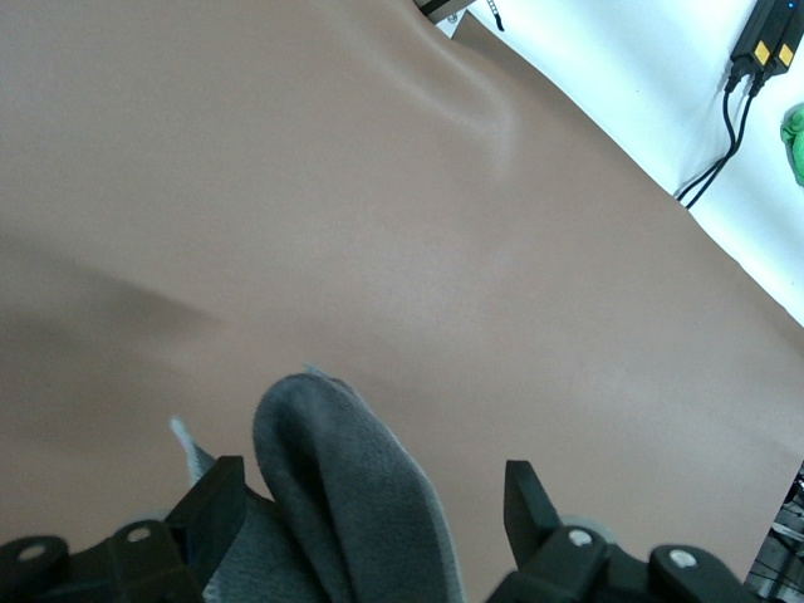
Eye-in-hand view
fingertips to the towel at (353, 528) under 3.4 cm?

yes

